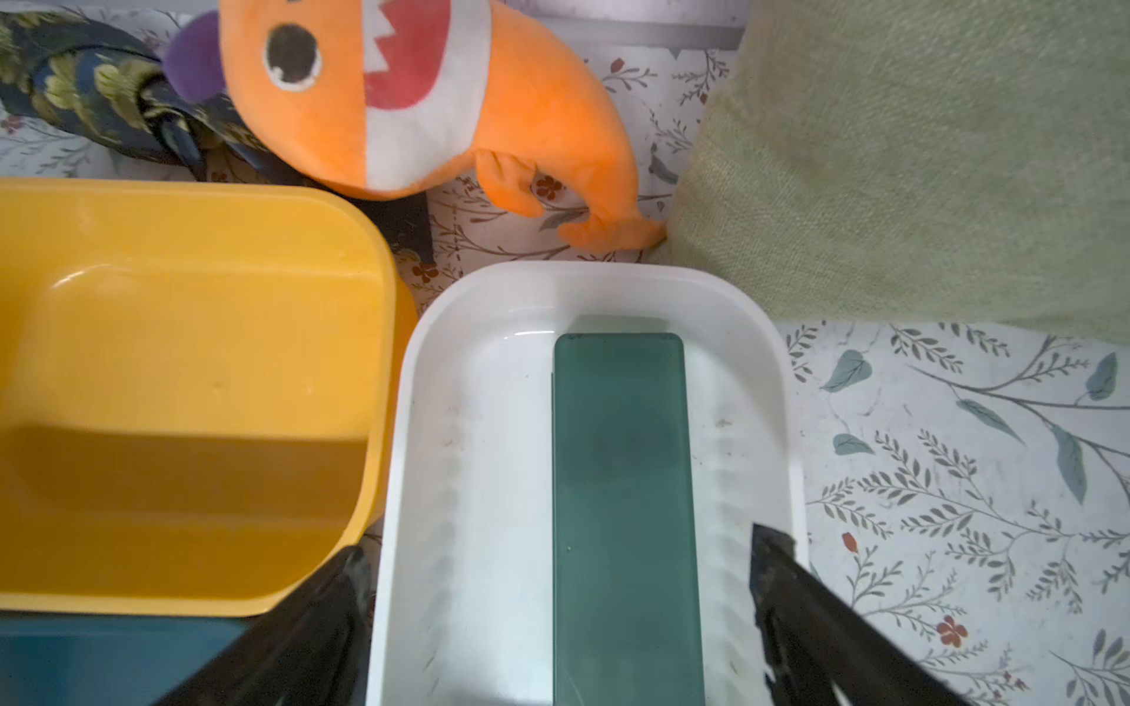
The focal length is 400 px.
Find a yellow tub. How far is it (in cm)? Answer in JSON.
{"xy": [209, 312], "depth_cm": 23.4}
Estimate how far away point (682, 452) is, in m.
0.187
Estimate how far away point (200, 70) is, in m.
0.181
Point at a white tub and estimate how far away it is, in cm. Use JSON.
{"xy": [465, 584], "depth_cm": 20.9}
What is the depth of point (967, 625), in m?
0.210
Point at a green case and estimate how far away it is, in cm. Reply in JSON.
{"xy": [625, 567], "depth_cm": 17.8}
